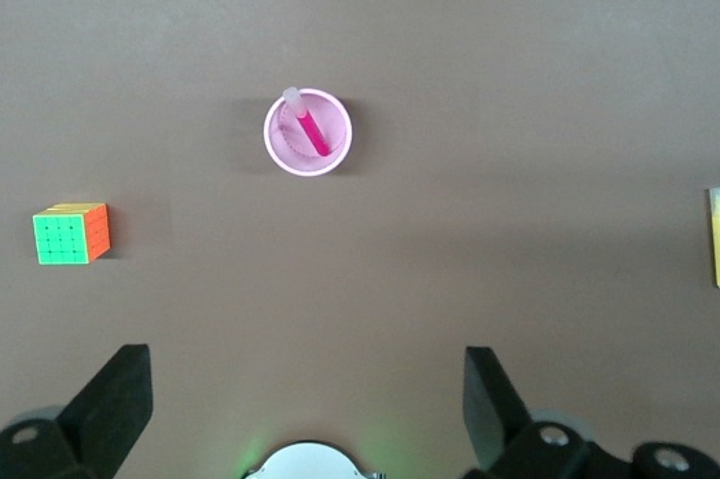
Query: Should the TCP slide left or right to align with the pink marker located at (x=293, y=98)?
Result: Left
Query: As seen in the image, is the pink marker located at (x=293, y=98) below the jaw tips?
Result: No
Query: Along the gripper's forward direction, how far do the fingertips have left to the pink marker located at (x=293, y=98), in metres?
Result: 0.380 m
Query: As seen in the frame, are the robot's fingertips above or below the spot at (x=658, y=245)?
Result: Below
